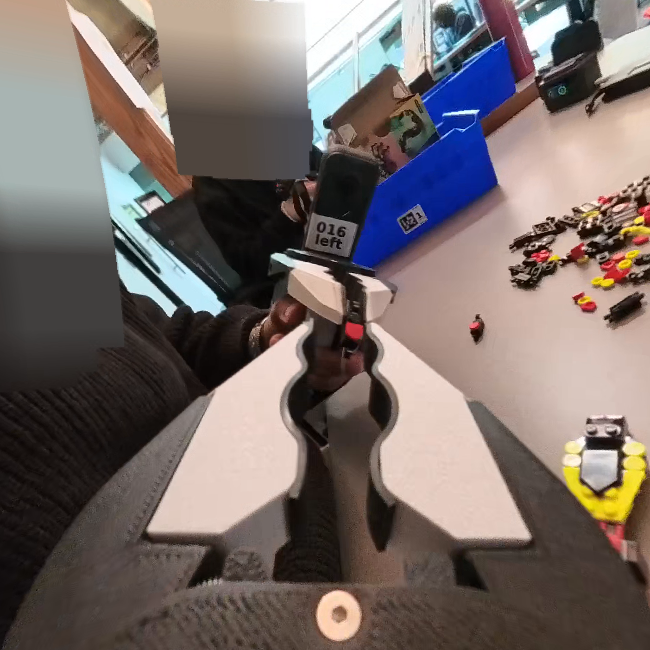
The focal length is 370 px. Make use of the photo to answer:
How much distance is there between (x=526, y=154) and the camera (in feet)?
1.919

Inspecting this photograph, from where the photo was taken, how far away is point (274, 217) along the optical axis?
1.146m

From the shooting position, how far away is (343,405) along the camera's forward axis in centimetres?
36.5

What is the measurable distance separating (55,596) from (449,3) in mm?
6220

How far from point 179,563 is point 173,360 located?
0.304 m

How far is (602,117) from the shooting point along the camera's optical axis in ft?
1.686

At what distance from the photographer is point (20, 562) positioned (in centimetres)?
15.3

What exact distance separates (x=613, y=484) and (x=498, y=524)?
0.134 meters

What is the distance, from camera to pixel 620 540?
0.431 feet

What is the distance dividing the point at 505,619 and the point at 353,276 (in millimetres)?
217

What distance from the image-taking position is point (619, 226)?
0.303 metres

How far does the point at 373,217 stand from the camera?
0.590 m

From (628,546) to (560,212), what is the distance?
353 mm

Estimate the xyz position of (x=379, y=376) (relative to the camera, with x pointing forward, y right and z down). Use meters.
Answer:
(0.101, 0.015, 0.015)

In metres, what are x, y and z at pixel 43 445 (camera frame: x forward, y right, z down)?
(0.184, -0.137, 0.061)

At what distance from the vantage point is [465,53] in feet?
12.687

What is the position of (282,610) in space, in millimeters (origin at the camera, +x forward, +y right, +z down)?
(47, -6, 39)
